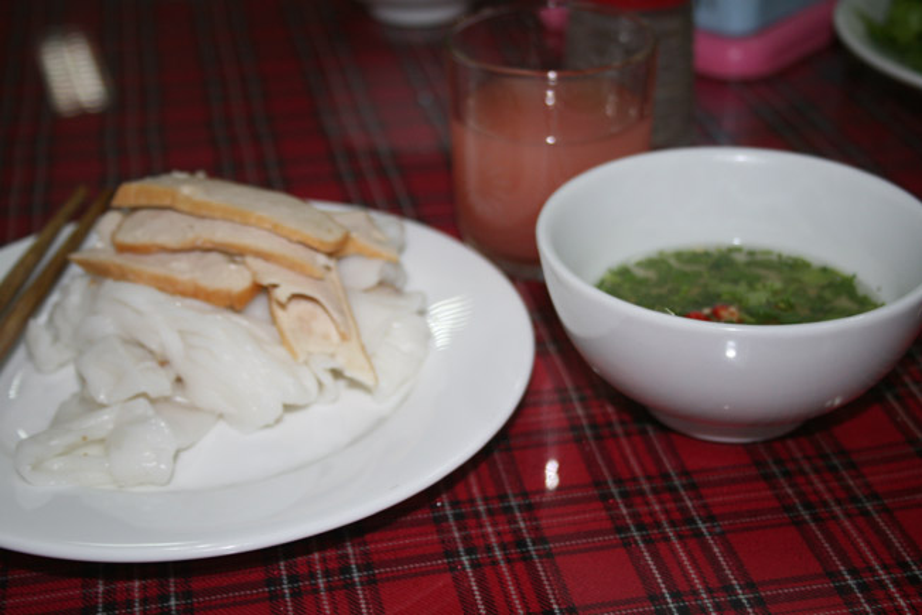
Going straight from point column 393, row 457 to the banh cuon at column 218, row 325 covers 0.077 m.
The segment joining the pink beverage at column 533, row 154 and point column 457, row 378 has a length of 0.098 m.
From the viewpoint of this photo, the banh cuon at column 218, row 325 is 0.440 m away.
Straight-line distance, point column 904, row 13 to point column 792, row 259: 0.218 m.
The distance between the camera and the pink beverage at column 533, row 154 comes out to 0.492 m.
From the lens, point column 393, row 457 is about 0.404 m away.
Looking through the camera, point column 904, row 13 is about 0.623 m away.
